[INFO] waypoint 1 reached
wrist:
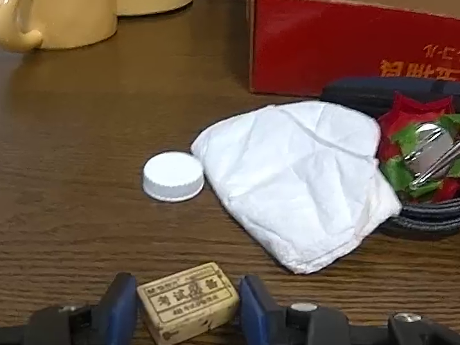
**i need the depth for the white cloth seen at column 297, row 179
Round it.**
The camera's distance to the white cloth seen at column 297, row 179 comes out to 21 centimetres.

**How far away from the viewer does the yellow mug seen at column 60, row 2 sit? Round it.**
The yellow mug seen at column 60, row 2 is at a depth of 39 centimetres.

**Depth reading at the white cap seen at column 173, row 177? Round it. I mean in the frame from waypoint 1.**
The camera depth at the white cap seen at column 173, row 177 is 23 centimetres.

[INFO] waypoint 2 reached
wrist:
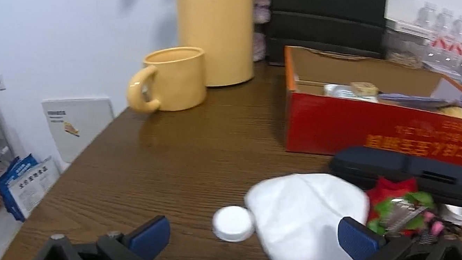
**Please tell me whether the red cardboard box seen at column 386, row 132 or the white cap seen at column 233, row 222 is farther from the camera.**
Between the red cardboard box seen at column 386, row 132 and the white cap seen at column 233, row 222, the greater distance from the camera belongs to the red cardboard box.

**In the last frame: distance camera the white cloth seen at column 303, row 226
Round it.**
The distance between the lens and the white cloth seen at column 303, row 226 is 18 centimetres.

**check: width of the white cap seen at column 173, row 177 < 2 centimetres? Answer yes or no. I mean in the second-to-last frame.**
no

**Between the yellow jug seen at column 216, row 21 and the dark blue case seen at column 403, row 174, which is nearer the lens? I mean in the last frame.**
Comparing how far the dark blue case seen at column 403, row 174 and the yellow jug seen at column 216, row 21 are from the camera, the nearer is the dark blue case.

